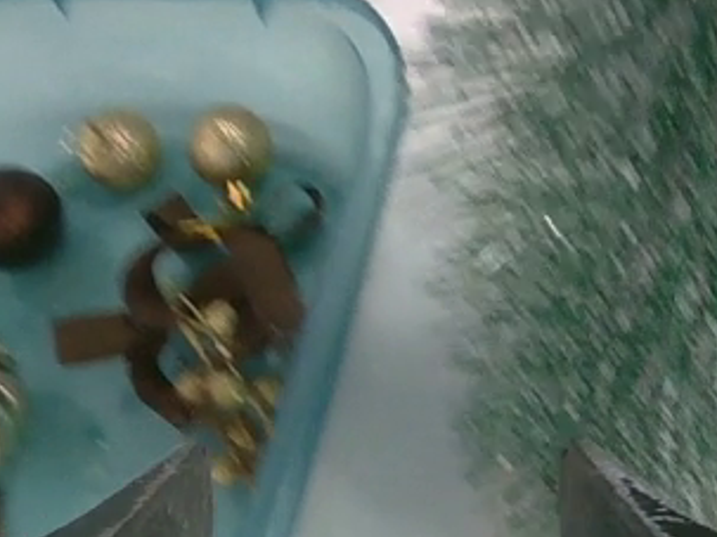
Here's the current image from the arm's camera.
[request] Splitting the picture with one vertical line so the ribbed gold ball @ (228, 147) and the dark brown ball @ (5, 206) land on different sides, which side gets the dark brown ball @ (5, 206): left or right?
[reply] Left
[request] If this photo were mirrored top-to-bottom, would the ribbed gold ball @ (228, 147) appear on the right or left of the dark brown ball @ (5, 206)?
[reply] Right
